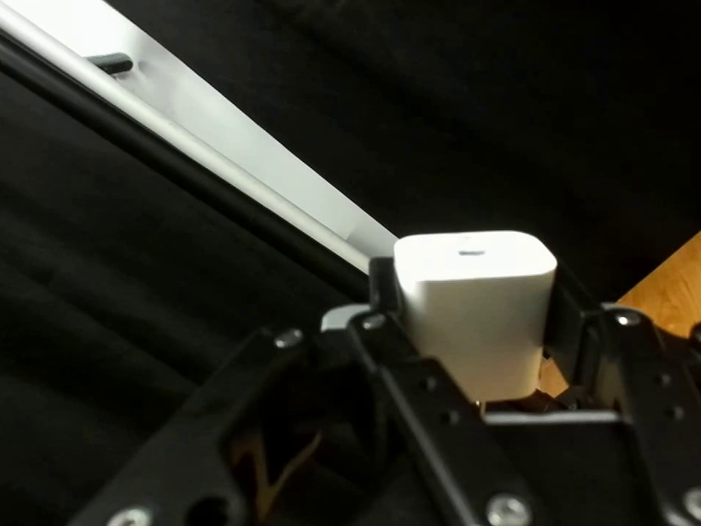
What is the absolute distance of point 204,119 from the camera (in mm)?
657

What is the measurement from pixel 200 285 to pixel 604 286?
475 mm

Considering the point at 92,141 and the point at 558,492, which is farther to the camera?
the point at 92,141

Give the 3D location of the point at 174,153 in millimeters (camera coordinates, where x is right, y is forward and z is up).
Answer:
(-194, 612, 121)

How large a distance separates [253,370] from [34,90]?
2.004 feet

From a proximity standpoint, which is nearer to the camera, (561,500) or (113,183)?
(561,500)

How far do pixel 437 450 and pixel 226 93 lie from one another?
597mm

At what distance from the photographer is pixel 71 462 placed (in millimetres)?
658

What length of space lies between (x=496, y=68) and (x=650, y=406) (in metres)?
0.502

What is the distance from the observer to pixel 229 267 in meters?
0.633

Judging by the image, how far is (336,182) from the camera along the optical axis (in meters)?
0.632

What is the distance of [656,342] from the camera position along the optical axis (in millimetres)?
107

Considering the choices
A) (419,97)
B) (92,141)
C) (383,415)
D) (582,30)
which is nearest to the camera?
(383,415)

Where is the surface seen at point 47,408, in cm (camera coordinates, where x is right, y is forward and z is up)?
(-35.3, 65.3, -17.0)

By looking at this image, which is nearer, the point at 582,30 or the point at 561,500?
the point at 561,500

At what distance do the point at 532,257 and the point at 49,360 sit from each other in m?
0.653

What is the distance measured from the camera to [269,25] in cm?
56.1

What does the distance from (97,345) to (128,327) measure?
1.68 inches

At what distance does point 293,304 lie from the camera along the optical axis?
2.094ft

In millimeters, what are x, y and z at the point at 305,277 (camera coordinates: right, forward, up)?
(-52, 634, -18)

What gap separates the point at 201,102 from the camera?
0.645 metres

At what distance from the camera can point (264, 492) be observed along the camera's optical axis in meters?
0.088

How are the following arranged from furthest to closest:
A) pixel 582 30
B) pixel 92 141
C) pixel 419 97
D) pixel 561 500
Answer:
pixel 92 141, pixel 419 97, pixel 582 30, pixel 561 500
